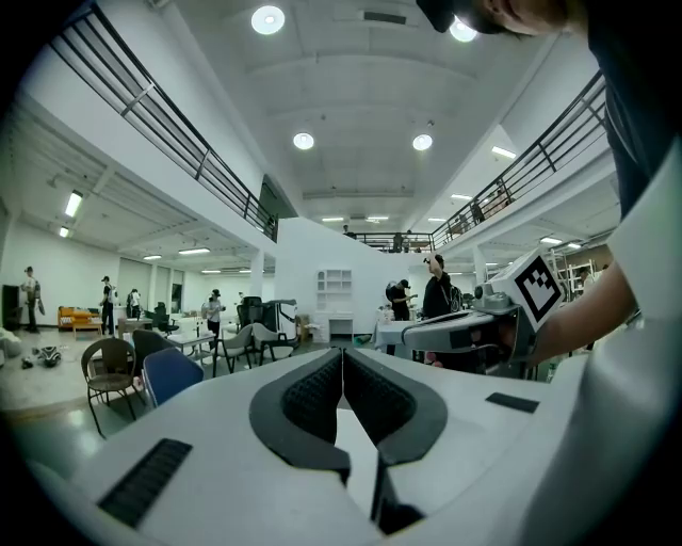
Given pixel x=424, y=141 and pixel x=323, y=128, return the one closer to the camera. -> pixel x=424, y=141
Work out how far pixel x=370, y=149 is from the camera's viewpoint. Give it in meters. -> 5.01 metres
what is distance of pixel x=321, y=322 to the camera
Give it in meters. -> 4.31 metres
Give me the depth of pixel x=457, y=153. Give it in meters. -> 4.03 metres
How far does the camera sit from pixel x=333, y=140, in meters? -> 4.60 metres
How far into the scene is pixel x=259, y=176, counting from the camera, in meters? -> 4.47 metres
